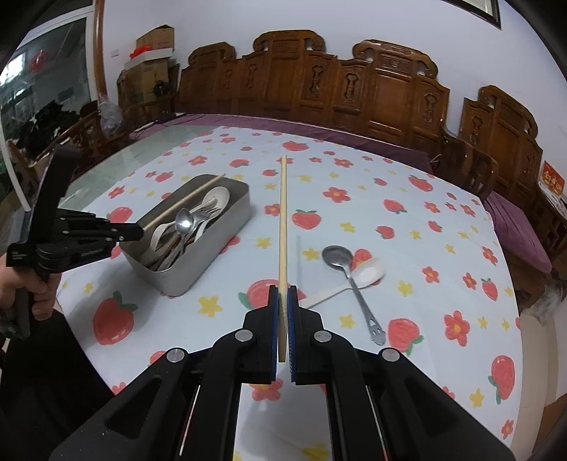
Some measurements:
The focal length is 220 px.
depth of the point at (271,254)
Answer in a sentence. In camera coordinates, the point at (271,254) has a depth of 12.3 in.
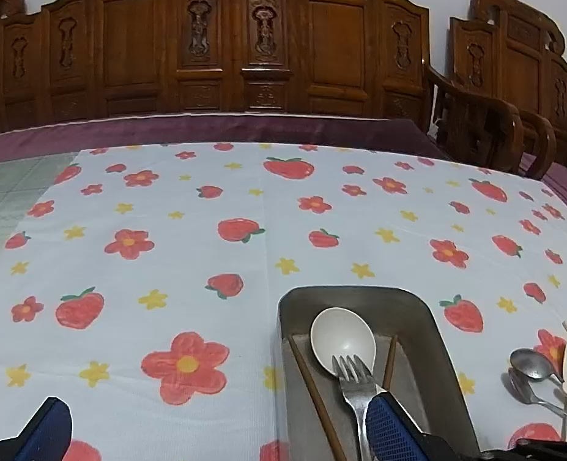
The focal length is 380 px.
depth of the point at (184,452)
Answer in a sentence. In camera coordinates, the point at (184,452) has a depth of 8.4 in.
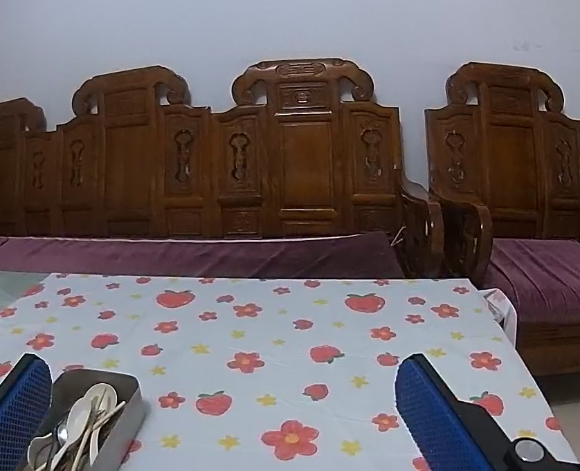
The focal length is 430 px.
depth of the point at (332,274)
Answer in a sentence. In camera coordinates, the point at (332,274) has a depth of 47.8 in.
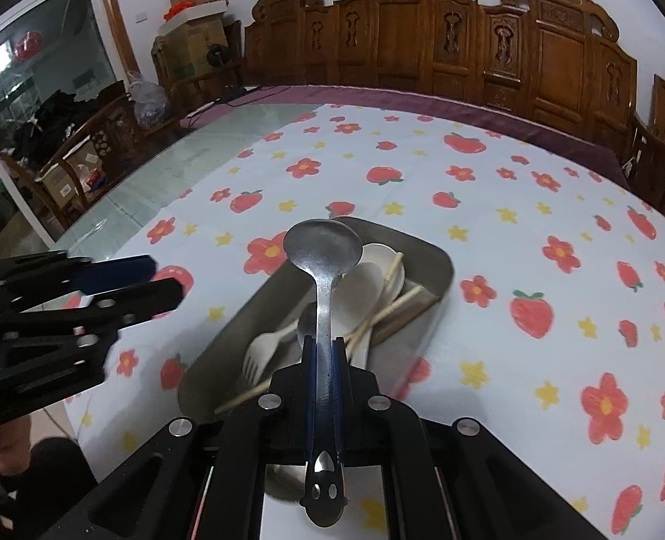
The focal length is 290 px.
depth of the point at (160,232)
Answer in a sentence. In camera coordinates, the point at (160,232) has a depth of 15.0 in.
